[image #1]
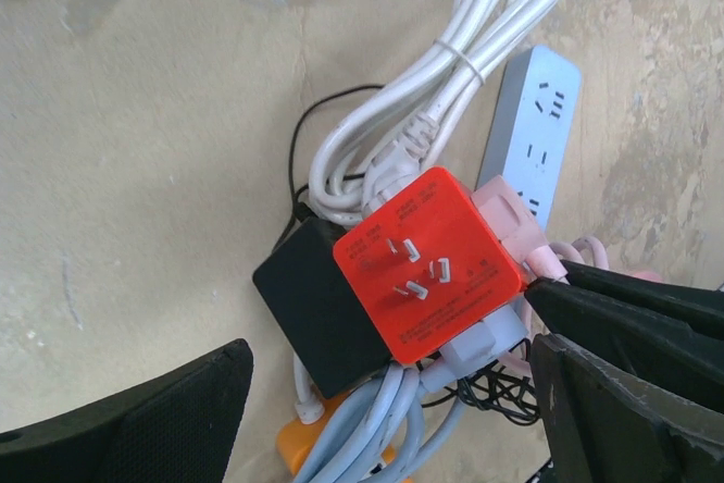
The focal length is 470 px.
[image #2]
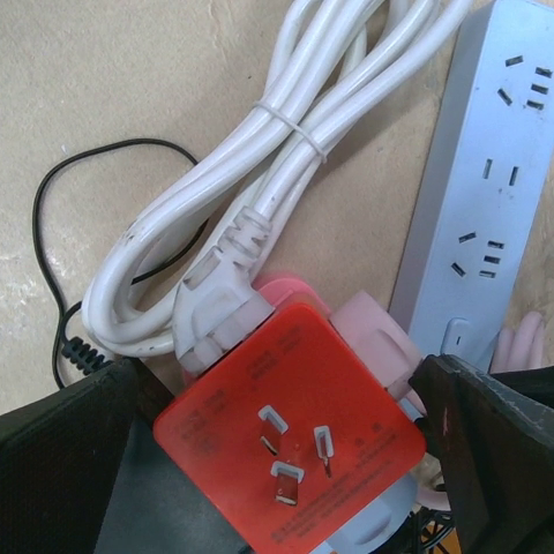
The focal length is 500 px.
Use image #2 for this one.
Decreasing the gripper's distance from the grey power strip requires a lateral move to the right.
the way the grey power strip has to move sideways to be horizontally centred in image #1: left.
